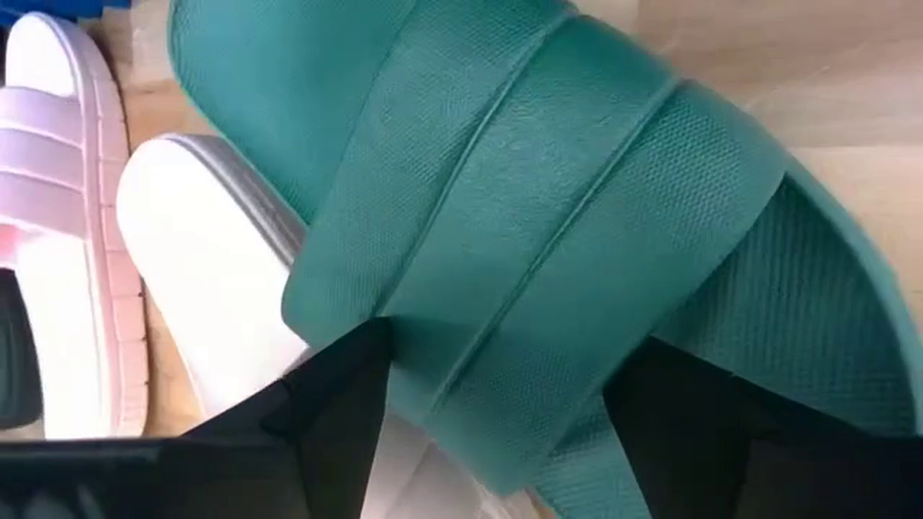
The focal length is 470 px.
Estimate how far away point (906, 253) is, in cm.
10.3
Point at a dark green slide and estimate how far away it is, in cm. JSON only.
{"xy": [558, 211], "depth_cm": 8.8}
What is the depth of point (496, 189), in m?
0.09
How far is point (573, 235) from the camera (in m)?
0.09
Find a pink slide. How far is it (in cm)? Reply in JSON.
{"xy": [62, 120], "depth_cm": 23.4}
